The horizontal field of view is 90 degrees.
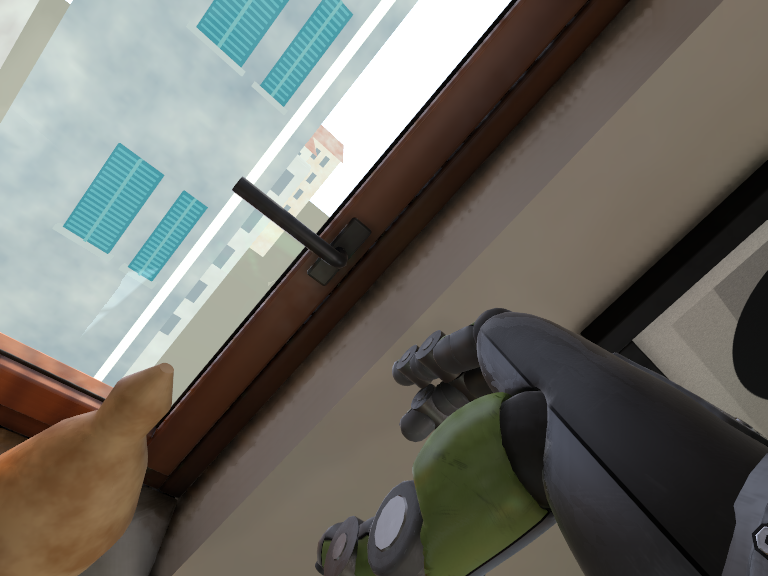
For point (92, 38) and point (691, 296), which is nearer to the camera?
point (691, 296)

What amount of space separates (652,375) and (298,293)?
368 millimetres

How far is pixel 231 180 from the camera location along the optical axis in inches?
191.93

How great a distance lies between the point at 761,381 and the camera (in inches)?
15.10

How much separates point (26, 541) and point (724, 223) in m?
0.597

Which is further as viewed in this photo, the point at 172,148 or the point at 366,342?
the point at 172,148

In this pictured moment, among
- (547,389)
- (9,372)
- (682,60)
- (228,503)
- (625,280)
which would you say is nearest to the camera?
(547,389)

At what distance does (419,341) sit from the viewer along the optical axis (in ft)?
1.041

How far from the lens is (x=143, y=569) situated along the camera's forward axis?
419mm

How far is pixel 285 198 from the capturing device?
890.1 centimetres

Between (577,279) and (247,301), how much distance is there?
79.412 feet

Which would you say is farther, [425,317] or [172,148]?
[172,148]

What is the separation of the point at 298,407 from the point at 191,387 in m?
0.160

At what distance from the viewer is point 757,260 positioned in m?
0.325

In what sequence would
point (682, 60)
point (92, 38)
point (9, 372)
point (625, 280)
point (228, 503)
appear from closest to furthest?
1. point (682, 60)
2. point (625, 280)
3. point (228, 503)
4. point (9, 372)
5. point (92, 38)

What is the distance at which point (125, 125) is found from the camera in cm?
447.4

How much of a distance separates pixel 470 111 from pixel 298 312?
0.900 ft

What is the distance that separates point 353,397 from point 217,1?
17.234 ft

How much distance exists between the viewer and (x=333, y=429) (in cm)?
33.8

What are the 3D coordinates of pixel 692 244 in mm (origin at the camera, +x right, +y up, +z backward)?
(247, 35, -306)

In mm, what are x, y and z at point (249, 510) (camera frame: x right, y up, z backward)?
(-127, -209, -359)

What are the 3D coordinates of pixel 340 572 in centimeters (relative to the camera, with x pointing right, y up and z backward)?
(-1.2, -8.1, -10.8)

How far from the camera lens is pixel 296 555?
0.392 metres
